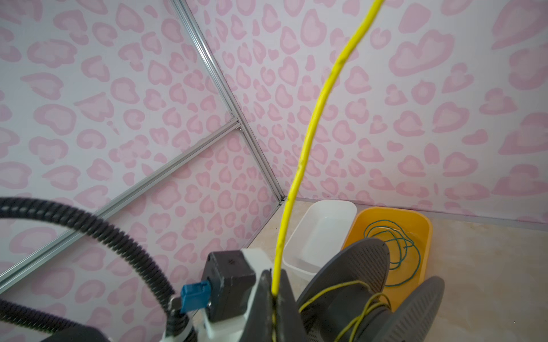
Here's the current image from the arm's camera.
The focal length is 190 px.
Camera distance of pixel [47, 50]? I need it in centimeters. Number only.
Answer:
47.3
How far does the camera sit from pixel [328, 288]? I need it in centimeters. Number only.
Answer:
20.5
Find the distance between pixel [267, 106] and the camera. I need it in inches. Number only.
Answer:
27.3
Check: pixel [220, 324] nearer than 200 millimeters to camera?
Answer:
Yes
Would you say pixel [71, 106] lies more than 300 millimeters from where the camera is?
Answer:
Yes
